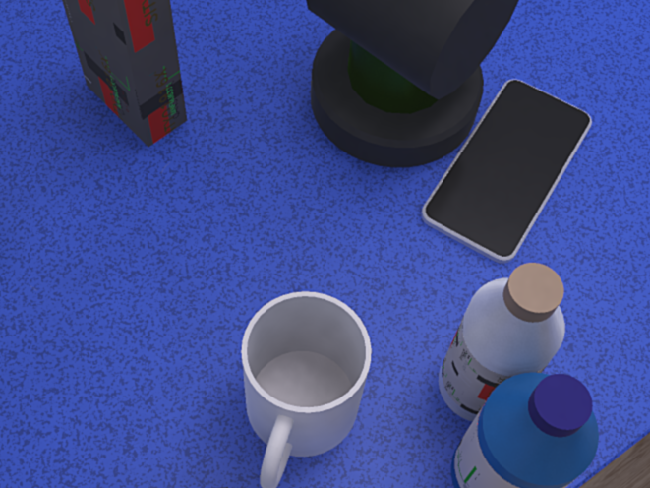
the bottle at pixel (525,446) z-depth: 476 millimetres.
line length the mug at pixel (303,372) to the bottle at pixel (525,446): 182 millimetres.
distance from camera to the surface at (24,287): 635 millimetres.
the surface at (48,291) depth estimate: 634 millimetres.
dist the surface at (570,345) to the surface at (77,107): 419 millimetres.
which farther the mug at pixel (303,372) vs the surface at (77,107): The surface at (77,107).
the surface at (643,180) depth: 705 millimetres.
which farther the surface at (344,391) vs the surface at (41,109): The surface at (41,109).
